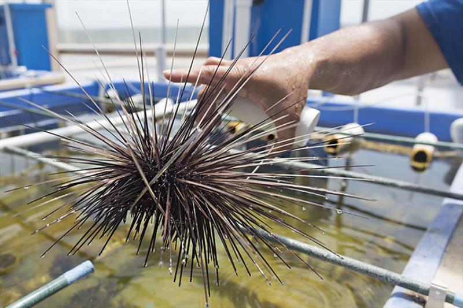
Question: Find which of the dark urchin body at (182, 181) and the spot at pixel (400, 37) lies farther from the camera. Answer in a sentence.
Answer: My answer is the spot at pixel (400, 37).

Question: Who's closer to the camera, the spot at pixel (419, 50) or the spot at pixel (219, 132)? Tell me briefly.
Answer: Closer: the spot at pixel (219, 132)

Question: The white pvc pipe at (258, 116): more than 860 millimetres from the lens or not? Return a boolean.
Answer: False

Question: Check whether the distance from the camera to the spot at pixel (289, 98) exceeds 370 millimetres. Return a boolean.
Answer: True

